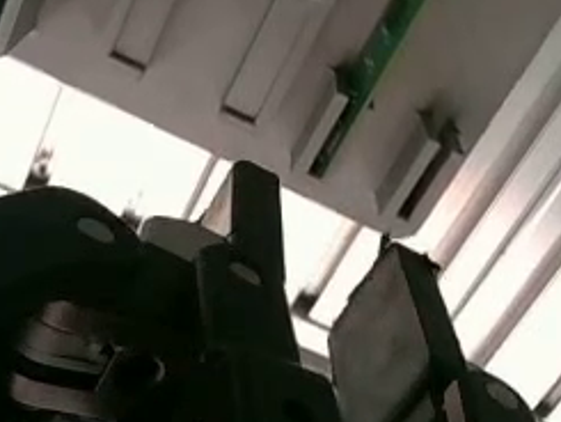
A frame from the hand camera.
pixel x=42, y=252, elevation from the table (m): 0.23
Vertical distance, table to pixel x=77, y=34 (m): 0.00
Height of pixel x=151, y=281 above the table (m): 0.22
